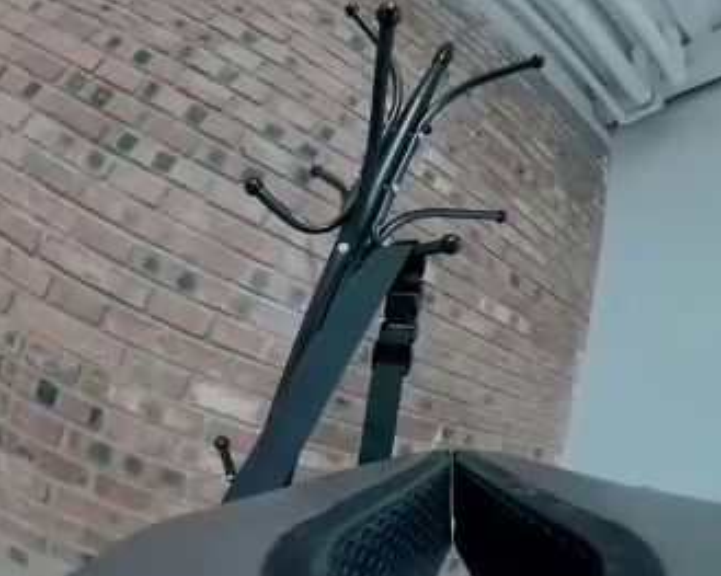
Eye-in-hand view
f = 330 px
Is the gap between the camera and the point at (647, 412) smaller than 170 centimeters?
yes
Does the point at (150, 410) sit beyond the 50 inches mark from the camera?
no
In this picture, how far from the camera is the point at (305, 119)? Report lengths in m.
around 0.711 meters
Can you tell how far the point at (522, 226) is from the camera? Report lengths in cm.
around 91.9 centimeters
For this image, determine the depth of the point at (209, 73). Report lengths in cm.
around 64.4 centimeters
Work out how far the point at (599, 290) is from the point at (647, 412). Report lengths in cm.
around 49.4 centimeters
